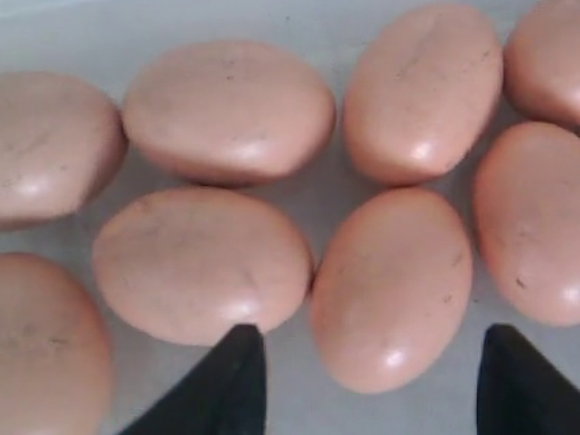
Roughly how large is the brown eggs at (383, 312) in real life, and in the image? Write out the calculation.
True span ~ 5.5 cm
Edge pixels: (357, 392), (424, 191)
Span in pixels = sqrt((424 - 357)**2 + (392 - 191)**2) = 212 px
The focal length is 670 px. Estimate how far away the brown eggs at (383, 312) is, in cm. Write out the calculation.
Distance from the camera = focal length * true span / span in pixels = 670 * 5.5 / 212 = 17.4 cm
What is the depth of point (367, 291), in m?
0.165
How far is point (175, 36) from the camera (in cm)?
22.0
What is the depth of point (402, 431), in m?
0.208
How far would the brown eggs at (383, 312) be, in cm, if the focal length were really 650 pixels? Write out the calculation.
Distance from the camera = focal length * true span / span in pixels = 650 * 5.5 / 212 = 16.9 cm
